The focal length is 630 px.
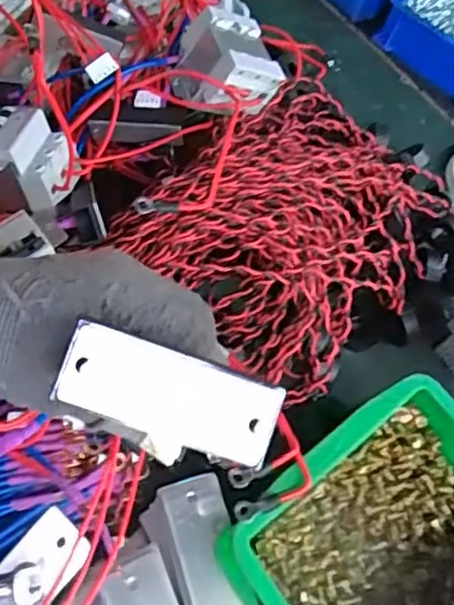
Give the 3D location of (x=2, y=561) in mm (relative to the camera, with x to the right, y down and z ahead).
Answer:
(-148, 163, 438)

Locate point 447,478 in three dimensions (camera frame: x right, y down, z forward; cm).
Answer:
(14.6, 11.3, 49.6)

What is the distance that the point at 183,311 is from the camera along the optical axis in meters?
0.279

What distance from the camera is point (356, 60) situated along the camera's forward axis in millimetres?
696

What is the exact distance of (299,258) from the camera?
457 millimetres

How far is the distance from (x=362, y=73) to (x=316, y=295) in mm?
351

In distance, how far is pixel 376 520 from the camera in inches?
19.25

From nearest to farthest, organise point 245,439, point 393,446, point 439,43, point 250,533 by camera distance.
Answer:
point 245,439 < point 250,533 < point 393,446 < point 439,43

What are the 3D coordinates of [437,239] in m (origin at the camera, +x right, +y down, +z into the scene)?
(0.176, -0.059, 0.570)

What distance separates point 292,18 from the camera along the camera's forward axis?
2.311ft

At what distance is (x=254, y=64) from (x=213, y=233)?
0.481 feet

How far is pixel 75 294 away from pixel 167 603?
0.246 m

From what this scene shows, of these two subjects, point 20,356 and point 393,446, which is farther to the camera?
point 393,446

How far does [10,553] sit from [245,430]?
0.263m

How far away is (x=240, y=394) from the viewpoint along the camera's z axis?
0.252 meters

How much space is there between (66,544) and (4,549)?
41mm

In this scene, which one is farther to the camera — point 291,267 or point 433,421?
point 433,421

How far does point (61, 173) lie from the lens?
469 mm

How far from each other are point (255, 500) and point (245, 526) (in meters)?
0.016

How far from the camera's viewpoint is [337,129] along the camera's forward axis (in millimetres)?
564

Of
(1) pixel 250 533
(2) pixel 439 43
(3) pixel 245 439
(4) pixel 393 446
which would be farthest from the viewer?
(2) pixel 439 43

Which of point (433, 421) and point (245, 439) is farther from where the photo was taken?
point (433, 421)

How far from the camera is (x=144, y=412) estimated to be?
24.5cm
